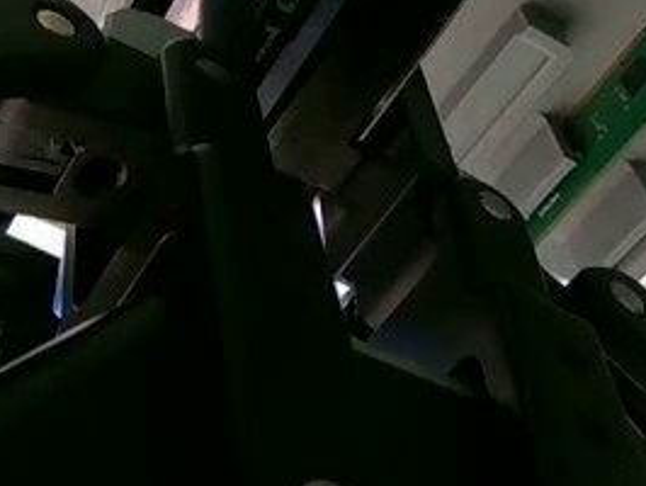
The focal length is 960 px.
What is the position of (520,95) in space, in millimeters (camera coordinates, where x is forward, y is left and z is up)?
(294, -59, 45)

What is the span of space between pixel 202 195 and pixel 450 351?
3.6 centimetres

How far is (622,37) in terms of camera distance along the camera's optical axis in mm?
295

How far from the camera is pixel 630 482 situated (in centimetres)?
8.9

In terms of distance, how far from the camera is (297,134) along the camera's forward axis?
134mm

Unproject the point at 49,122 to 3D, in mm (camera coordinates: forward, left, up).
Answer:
(105, 31, 13)

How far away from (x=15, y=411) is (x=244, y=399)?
17 millimetres

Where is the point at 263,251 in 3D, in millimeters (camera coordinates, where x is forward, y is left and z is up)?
(89, 6, -1)

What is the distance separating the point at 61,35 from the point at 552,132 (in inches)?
8.70

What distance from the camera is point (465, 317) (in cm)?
11.0

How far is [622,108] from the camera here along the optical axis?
0.290 meters

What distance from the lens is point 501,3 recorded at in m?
0.285

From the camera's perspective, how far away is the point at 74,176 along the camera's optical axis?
11.2 centimetres

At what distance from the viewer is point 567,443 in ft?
0.294

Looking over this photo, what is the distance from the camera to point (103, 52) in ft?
0.373
